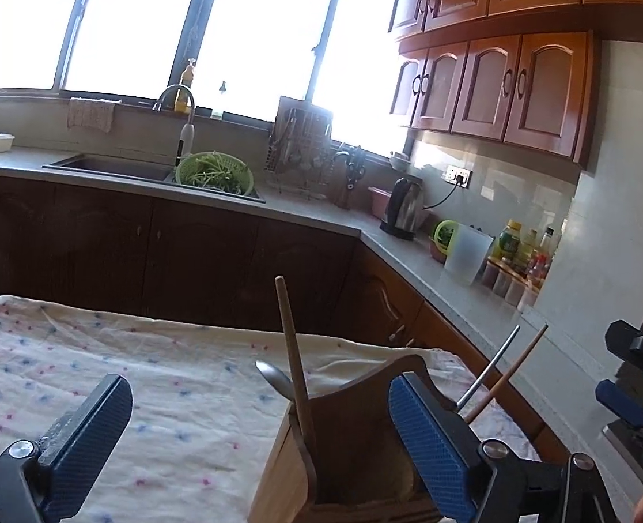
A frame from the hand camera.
1. What is the distance between the camera and point (494, 64)? No need to be exact.
Looks like 104 cm.
2. Report the depth value at point (216, 425). No need to be exact.
Close to 33 cm.
3. Looking at this photo, what's the depth of point (82, 162)? No need to be exact.
120 cm from the camera.
4. Camera distance of point (63, 35)? No need to be exact.
Approximately 120 cm.
5. Distance from point (280, 26) to point (63, 35)? No need to be exact.
It comes to 116 cm.
6. What's the distance from my viewpoint to point (2, 222)? No need to be exact.
Depth: 85 cm.
7. How far is point (495, 321) from where the picture was taken? No need to be exact.
Roughly 79 cm.
8. From this vantage point, how far off is point (280, 26)? No need to be exact.
158 cm or so.
